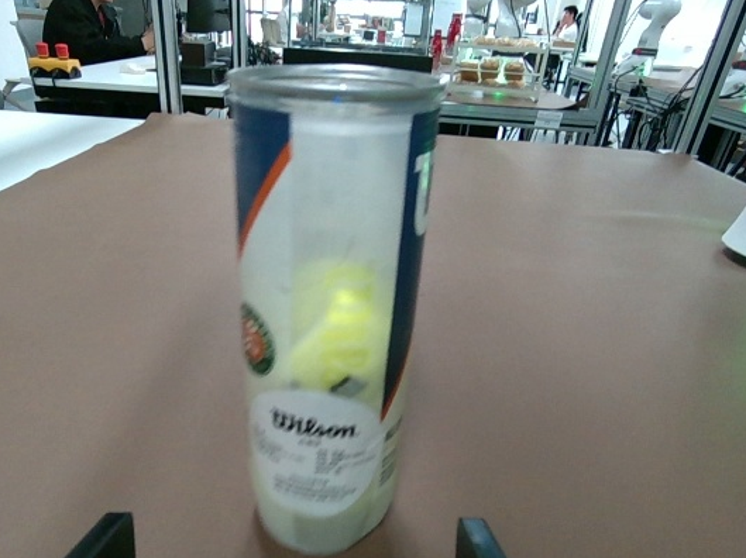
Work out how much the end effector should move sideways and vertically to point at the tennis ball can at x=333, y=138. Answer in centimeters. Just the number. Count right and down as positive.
[1.1, -12.1]
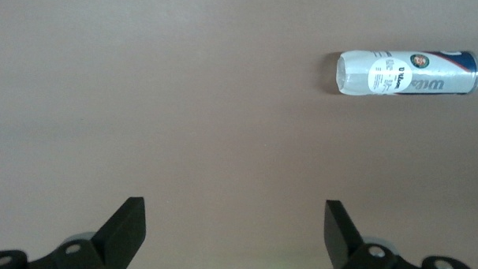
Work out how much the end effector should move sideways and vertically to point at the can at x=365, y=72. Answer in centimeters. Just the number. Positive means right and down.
[18.5, -8.0]
